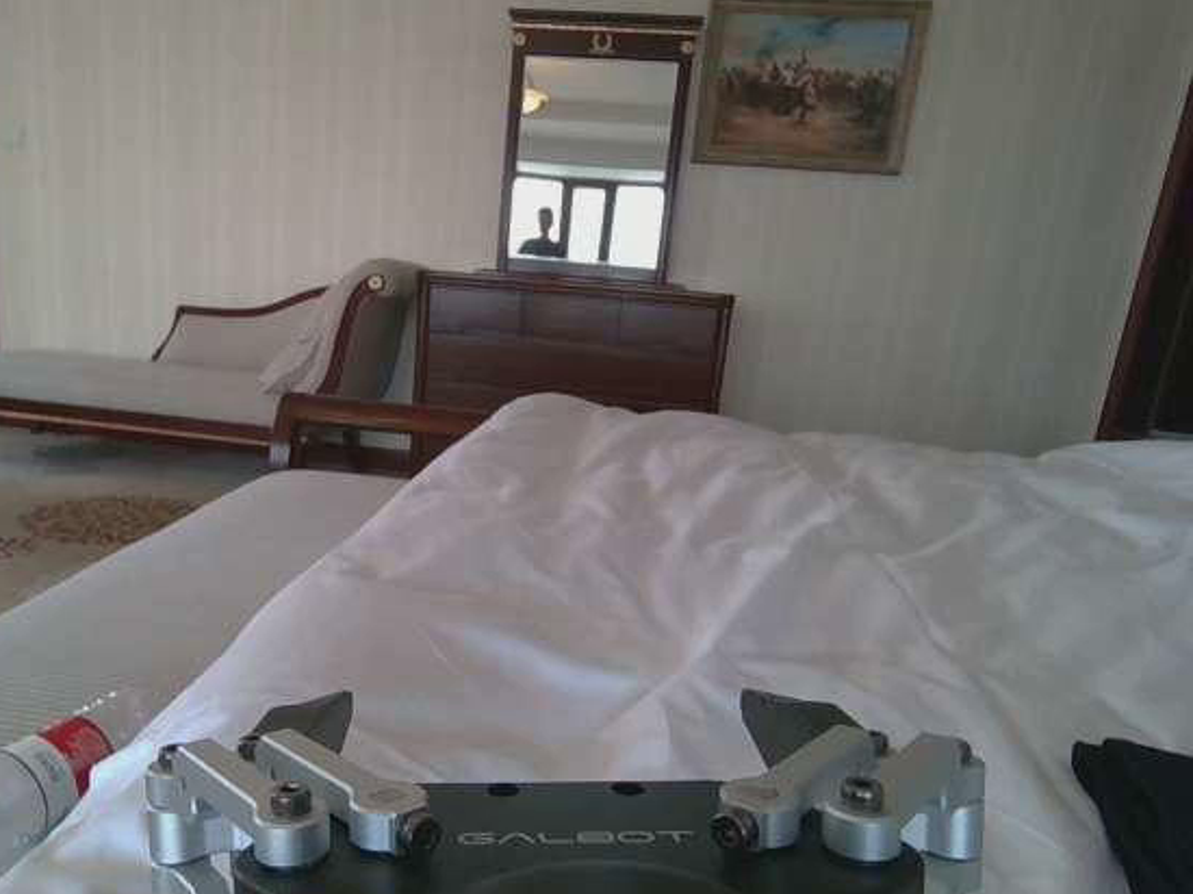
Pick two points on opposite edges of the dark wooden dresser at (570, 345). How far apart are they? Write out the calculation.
Physical size ≈ 112.6 cm
Edge pixels: (419, 339), (724, 352)
Size in the image = √((724 − 419)² + (352 − 339)²) = 305 px
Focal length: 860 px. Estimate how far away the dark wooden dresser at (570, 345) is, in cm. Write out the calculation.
Distance from the camera = focal length × physical size ÷ size in the image = 860 × 112.6 ÷ 305 = 317.5 cm
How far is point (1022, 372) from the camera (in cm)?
341.4
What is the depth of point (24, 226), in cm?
378.9
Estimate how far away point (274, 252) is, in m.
3.69
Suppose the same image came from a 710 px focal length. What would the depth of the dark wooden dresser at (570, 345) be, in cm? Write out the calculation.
Distance from the camera = focal length × physical size ÷ size in the image = 710 × 112.6 ÷ 305 = 262.1 cm
